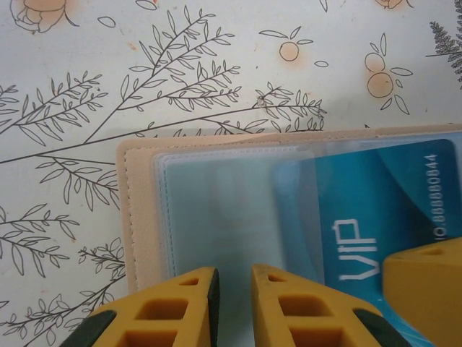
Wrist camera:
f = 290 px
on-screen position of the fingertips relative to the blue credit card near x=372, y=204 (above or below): below
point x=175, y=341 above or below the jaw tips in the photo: below
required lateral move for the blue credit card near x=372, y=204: right
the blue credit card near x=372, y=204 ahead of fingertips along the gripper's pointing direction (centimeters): 1.7
